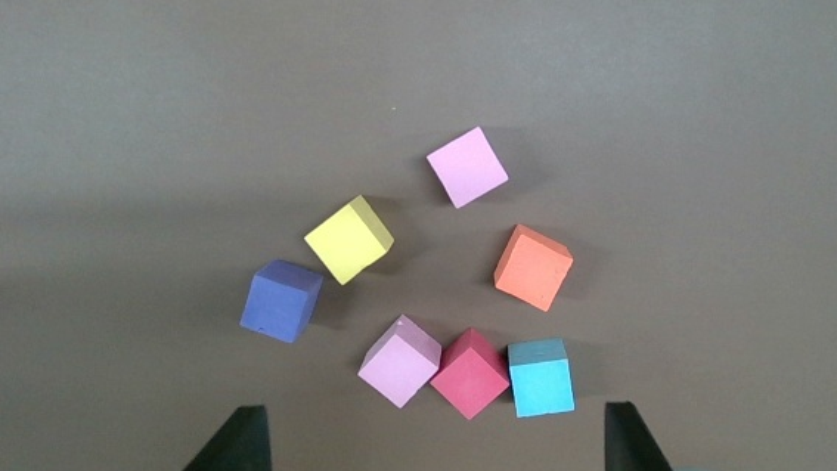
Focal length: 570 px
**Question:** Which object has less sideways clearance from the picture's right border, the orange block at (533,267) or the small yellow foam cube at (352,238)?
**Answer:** the orange block

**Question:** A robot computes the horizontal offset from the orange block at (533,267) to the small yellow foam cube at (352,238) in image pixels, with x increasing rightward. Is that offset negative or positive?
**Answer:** negative

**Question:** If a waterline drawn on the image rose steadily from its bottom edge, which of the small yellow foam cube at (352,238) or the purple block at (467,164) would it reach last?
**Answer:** the purple block

